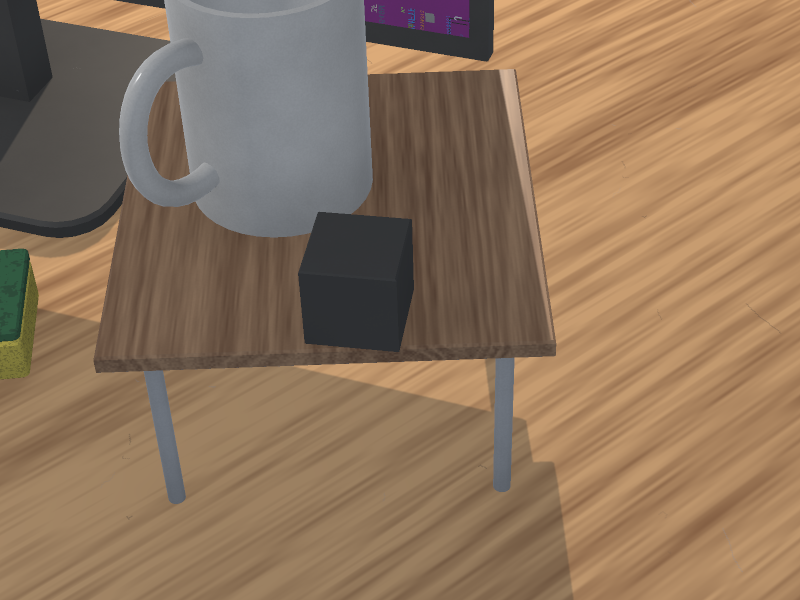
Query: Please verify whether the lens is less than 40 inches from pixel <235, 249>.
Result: Yes.
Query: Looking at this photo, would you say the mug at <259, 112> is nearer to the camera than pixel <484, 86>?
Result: Yes.
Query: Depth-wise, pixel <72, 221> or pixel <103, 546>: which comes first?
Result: Pixel <103, 546>.
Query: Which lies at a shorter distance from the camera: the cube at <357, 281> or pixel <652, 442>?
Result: The cube at <357, 281>.
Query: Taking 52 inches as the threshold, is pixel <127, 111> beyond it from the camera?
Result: No.
